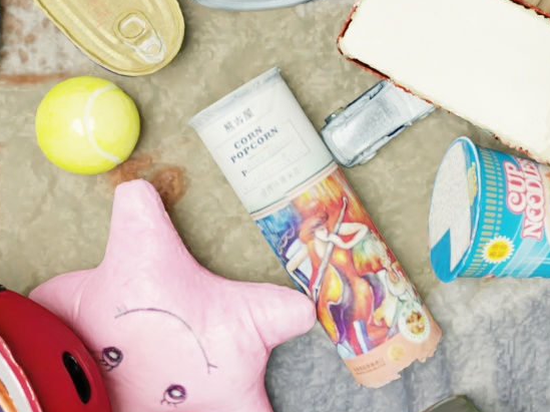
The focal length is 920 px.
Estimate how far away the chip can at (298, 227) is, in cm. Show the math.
Opposite edges: (231, 93), (404, 369)
Real size across the line of sight ≈ 21.9 cm
Size in pixels = √((404 − 231)² + (369 − 93)²) = 326 px
Depth = focal length × real size / size in pixels = 920 × 21.9 / 326 = 61.8 cm
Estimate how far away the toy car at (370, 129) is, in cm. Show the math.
Opposite edges: (336, 160), (418, 97)
Real size across the line of sight ≈ 7.3 cm
Size in pixels = √((418 − 336)² + (160 − 97)²) = 103 px
Depth = focal length × real size / size in pixels = 920 × 7.3 / 103 = 65.2 cm
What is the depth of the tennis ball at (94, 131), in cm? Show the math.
Opposite edges: (34, 125), (141, 125)
Real size across the line of sight ≈ 7.0 cm
Size in pixels = 141 − 34 = 107 px
Depth = focal length × real size / size in pixels = 920 × 7.0 / 107 = 60.2 cm
